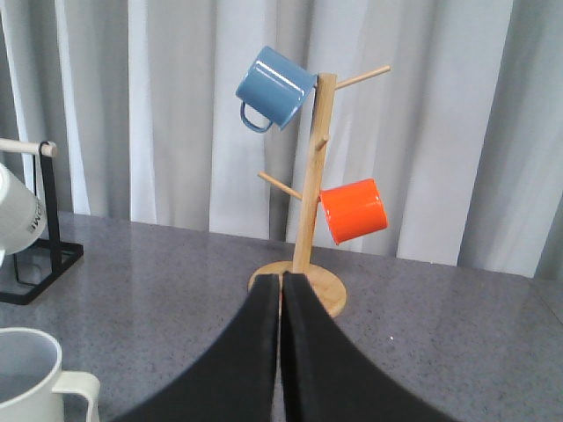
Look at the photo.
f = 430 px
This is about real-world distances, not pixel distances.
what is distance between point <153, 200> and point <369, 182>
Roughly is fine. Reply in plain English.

The 3D distance between point <153, 200> and point <369, 182> comes to 37 centimetres.

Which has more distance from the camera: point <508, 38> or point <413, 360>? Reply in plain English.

Of point <413, 360> and point <508, 38>, the more remote from the camera is point <508, 38>.

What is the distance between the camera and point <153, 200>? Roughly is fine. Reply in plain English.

Point <153, 200> appears at a camera distance of 72 centimetres.

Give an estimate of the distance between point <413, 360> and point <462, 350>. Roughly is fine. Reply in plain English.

Point <462, 350> lies at a distance from point <413, 360> of about 7 centimetres.

